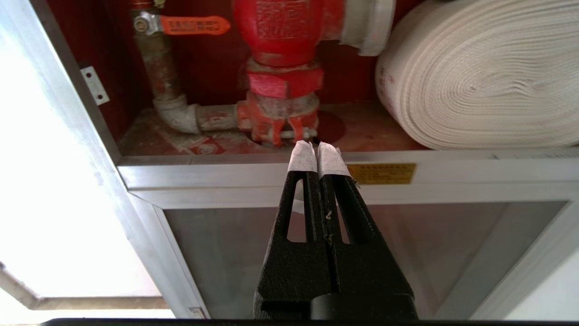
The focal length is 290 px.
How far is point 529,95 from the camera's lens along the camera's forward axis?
335 millimetres

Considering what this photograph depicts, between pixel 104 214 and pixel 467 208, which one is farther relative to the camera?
pixel 104 214

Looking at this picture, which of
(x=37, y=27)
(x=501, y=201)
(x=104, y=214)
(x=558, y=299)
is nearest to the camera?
(x=37, y=27)

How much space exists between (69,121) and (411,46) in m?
0.374

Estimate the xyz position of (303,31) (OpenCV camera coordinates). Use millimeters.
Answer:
(12, -132, 293)

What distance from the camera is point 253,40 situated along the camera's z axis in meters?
0.304

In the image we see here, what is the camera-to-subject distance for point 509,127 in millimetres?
355

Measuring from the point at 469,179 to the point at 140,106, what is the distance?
1.623 ft

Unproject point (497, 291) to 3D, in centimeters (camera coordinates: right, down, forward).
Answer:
(40.2, 24.9, 56.0)

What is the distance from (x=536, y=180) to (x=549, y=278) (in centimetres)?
28.0

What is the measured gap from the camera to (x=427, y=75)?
1.042ft

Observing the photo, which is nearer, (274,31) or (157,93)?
(274,31)

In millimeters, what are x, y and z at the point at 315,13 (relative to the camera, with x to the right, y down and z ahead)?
(24, -148, 286)

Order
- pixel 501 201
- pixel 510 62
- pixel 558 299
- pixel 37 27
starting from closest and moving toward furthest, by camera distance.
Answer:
pixel 37 27, pixel 510 62, pixel 501 201, pixel 558 299

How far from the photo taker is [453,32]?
11.62 inches

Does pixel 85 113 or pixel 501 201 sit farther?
pixel 501 201

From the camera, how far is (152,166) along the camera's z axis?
34.7 cm

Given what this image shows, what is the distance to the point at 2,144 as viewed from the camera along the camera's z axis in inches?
23.16

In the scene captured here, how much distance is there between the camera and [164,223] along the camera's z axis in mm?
412

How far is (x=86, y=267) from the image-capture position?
2.927ft

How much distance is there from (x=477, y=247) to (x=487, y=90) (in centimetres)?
26.7

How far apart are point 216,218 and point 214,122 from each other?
13.2 centimetres

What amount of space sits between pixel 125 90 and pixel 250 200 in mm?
250
